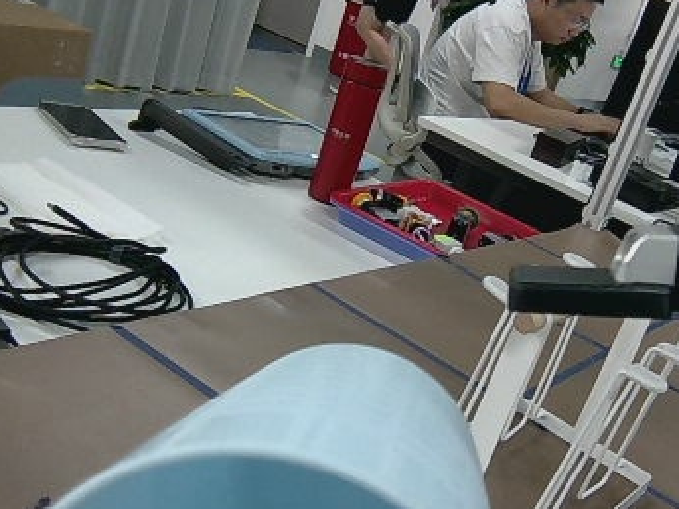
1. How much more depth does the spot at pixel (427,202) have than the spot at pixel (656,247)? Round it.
~133 cm
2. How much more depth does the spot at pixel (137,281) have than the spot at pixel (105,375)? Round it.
~31 cm
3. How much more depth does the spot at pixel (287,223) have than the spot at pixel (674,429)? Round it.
~43 cm
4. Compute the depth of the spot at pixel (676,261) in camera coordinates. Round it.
~19 cm
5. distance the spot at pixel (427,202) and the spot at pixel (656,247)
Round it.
~134 cm
